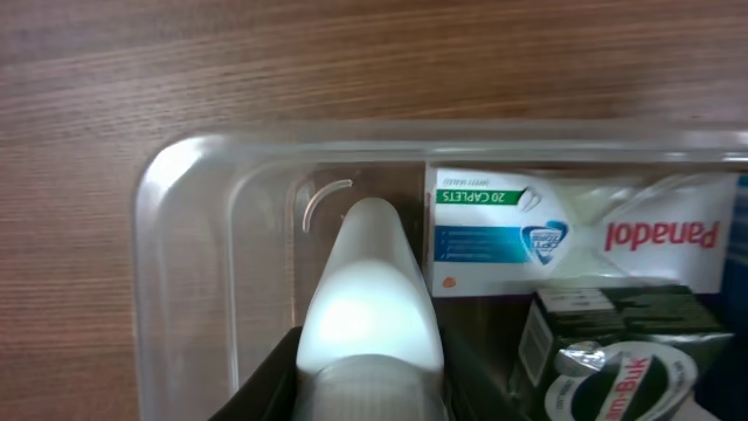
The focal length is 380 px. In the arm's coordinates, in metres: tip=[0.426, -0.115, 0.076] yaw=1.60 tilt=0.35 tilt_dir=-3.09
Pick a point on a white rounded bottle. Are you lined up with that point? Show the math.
White rounded bottle: at (373, 297)
Where the gripper would land: (370, 346)
Offset right in the picture: about 0.000 m
Offset up in the picture: about 0.017 m
Picture right, in the arm's axes = (cos(yaw), sin(yaw)) = (cos(1.60), sin(1.60)) = (-0.029, 1.000)
Picture up, in the arm's axes = (-sin(yaw), cos(yaw)) = (-1.000, -0.029)
Move = offset right * picture right + offset up * picture up = 0.000 * (-0.029, 1.000) + 0.017 * (-1.000, -0.029) = (-0.017, 0.000) m
New position = tip + move = (0.426, -0.115) + (-0.017, 0.000) = (0.409, -0.115) m
Length of the move = sqrt((-0.017)^2 + 0.000^2) = 0.017 m
Lined up (within 0.02 m)? 0.017 < 0.02, so yes
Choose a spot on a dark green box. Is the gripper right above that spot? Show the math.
Dark green box: at (608, 322)
Where the gripper would land: (370, 346)
Offset right in the picture: about 0.086 m
Offset up in the picture: about -0.010 m (measured parallel to the ground, though from here the point appears above the landing spot)
Picture right, in the arm's axes = (cos(yaw), sin(yaw)) = (cos(1.60), sin(1.60)) = (-0.029, 1.000)
Picture up, in the arm's axes = (-sin(yaw), cos(yaw)) = (-1.000, -0.029)
Move = offset right * picture right + offset up * picture up = 0.086 * (-0.029, 1.000) + (-0.010) * (-1.000, -0.029) = (0.008, 0.086) m
New position = tip + move = (0.426, -0.115) + (0.008, 0.086) = (0.434, -0.029) m
Length of the move = sqrt(0.008^2 + 0.086^2) = 0.086 m
Lined up (within 0.02 m)? 0.086 >= 0.02, so no
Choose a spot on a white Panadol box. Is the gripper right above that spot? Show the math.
White Panadol box: at (561, 222)
Where the gripper would land: (370, 346)
Offset right in the picture: about 0.073 m
Offset up in the picture: about 0.025 m
Picture right, in the arm's axes = (cos(yaw), sin(yaw)) = (cos(1.60), sin(1.60)) = (-0.029, 1.000)
Picture up, in the arm's axes = (-sin(yaw), cos(yaw)) = (-1.000, -0.029)
Move = offset right * picture right + offset up * picture up = 0.073 * (-0.029, 1.000) + 0.025 * (-1.000, -0.029) = (-0.027, 0.072) m
New position = tip + move = (0.426, -0.115) + (-0.027, 0.072) = (0.399, -0.043) m
Length of the move = sqrt((-0.027)^2 + 0.072^2) = 0.077 m
Lined up (within 0.02 m)? 0.077 >= 0.02, so no
